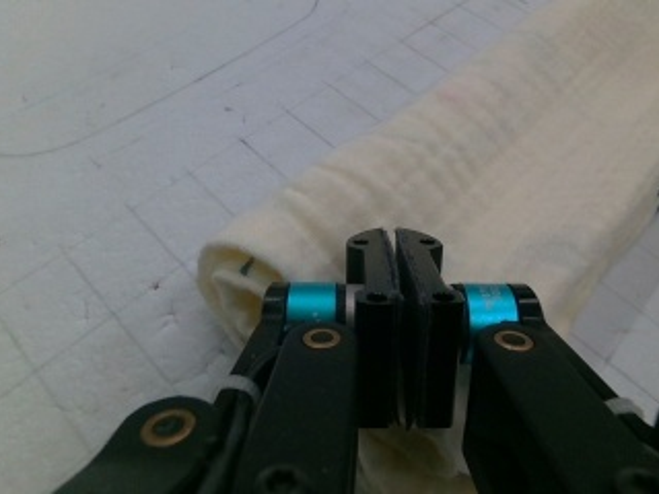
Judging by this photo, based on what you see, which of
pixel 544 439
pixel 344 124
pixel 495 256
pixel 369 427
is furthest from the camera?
pixel 344 124

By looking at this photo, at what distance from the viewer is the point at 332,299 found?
0.262 ft

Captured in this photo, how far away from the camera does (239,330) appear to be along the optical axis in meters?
0.094

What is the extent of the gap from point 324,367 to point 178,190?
0.287ft

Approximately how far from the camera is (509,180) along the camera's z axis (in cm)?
12.2

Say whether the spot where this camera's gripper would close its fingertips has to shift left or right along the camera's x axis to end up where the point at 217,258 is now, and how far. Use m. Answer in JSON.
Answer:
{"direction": "left", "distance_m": 0.038}

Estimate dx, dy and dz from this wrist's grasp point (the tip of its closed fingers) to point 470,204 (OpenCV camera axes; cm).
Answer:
(2.3, -1.8, 0.2)

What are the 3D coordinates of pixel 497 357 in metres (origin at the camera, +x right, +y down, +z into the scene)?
(0.025, 0.016, 0.065)

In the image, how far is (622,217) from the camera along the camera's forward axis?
11.3 centimetres

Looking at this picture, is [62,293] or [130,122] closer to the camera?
[62,293]

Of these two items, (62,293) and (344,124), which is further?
(344,124)

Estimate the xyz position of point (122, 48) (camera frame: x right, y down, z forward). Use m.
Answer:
(-0.075, -0.072, 0.163)

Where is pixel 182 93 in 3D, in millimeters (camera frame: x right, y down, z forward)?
(-50, -52, 153)

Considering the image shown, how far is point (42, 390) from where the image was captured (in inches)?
3.99

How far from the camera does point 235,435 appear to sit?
5.7cm

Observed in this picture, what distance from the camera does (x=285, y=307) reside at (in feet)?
0.264

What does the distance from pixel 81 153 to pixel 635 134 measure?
6.76 inches

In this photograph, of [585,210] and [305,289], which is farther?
[585,210]

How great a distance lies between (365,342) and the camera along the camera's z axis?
0.075m

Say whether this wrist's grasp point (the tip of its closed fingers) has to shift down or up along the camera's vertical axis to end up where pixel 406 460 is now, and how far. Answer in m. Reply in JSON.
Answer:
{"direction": "down", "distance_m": 0.031}

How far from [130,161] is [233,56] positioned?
5.7 centimetres

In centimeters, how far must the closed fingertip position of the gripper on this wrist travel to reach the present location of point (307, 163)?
4.7

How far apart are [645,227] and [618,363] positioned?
0.042 m

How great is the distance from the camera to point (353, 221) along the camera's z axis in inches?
4.11

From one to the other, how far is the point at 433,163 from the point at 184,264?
72mm

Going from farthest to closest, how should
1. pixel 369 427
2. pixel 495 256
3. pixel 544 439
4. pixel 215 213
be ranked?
pixel 215 213
pixel 495 256
pixel 369 427
pixel 544 439

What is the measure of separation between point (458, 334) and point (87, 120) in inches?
5.24
